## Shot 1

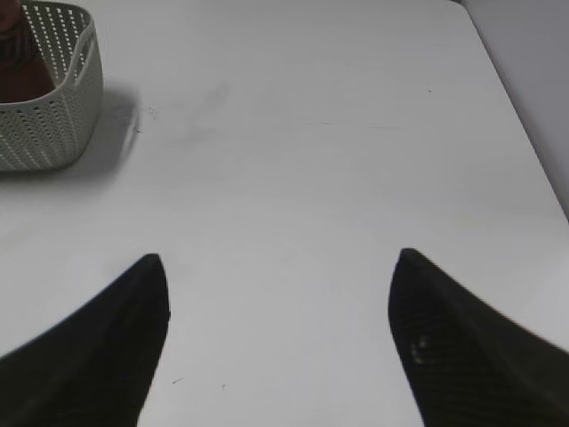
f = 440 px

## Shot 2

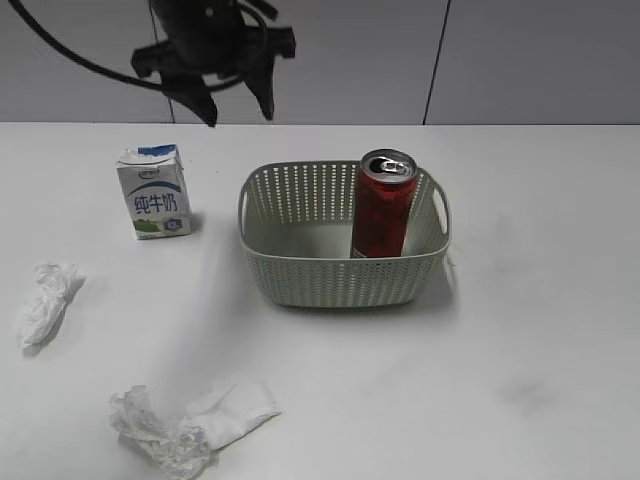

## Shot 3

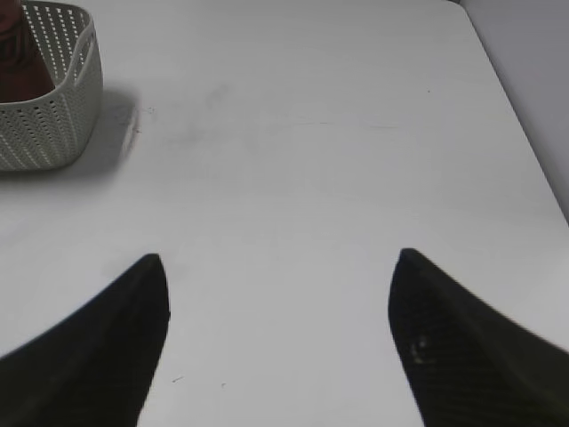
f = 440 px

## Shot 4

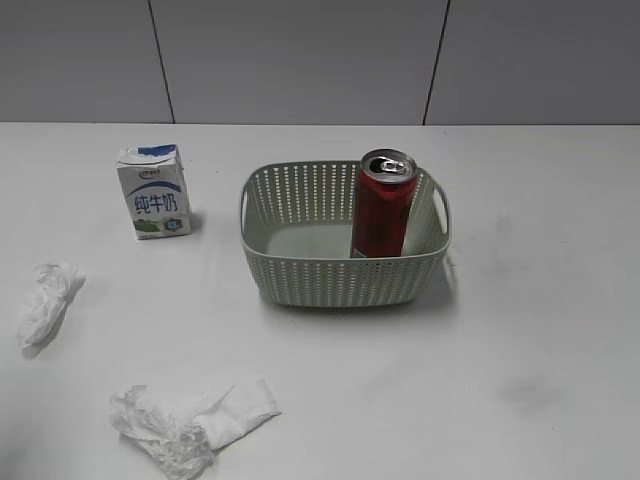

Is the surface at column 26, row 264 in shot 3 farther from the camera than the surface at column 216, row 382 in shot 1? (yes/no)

Yes

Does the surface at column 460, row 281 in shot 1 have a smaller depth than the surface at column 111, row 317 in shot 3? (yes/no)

No

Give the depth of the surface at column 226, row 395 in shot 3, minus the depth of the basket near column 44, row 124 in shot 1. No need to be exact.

-6 cm

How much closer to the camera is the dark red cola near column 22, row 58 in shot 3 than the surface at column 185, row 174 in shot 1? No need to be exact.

6 cm

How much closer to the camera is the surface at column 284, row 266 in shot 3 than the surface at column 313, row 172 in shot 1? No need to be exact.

6 cm

